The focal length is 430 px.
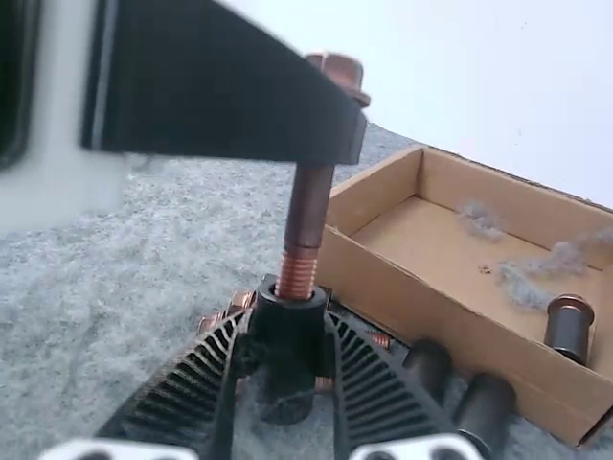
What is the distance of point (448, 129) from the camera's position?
1.502 ft

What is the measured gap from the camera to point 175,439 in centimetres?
8.0

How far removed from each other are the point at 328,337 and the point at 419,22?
16.29 inches

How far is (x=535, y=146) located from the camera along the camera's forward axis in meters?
0.41

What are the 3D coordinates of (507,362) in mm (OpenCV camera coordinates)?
(88, 58, 187)

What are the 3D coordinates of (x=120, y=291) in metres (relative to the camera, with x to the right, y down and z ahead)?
(-0.098, 0.034, 0.233)

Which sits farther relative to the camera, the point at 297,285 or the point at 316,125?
the point at 297,285

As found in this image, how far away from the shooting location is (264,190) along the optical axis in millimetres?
335

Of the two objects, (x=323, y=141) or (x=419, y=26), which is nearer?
(x=323, y=141)

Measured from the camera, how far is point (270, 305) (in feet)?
0.38

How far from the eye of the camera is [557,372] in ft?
0.56

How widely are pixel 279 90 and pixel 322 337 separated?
75 mm

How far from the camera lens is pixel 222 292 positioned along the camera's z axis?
0.798 feet

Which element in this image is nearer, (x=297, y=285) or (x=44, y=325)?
(x=297, y=285)

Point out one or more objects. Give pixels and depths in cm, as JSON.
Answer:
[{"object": "black sleeve", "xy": [285, 331], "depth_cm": 11.6}]

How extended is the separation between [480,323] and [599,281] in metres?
0.15

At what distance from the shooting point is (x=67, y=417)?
169 millimetres

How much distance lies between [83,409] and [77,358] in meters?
0.03
